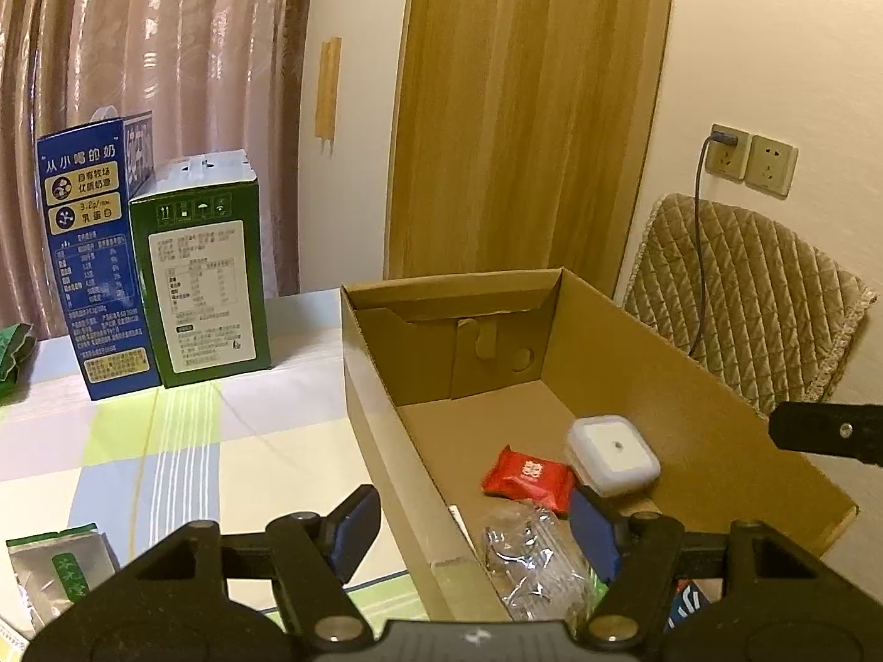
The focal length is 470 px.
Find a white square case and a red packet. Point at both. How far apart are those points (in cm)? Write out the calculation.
White square case: at (613, 455), depth: about 34.2 cm
Red packet: at (530, 480), depth: about 35.5 cm
Difference across the image: about 6.6 cm
Depth difference = 35.5 - 34.2 = 1.3 cm
Straight-line distance = sqrt(difference across the image^2 + depth difference^2) = sqrt(6.6^2 + 1.3^2) = 6.7 cm
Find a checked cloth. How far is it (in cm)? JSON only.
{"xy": [230, 444], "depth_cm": 37.1}
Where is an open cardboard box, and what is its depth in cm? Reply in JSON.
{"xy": [720, 419], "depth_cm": 29.6}
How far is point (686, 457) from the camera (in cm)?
33.2
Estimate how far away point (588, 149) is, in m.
0.730
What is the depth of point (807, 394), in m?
0.552
